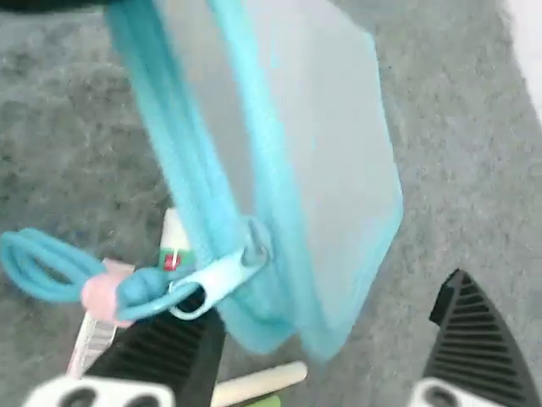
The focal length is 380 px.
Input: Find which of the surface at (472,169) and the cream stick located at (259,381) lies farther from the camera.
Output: The surface at (472,169), by depth.
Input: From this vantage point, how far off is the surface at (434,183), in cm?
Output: Its depth is about 30.8 cm.
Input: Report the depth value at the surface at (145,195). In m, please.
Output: 0.212 m from the camera.
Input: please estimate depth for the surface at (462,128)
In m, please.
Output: Approximately 0.327 m.
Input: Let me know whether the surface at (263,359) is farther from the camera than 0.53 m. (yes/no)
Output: no
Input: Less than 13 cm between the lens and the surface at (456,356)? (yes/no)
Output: yes
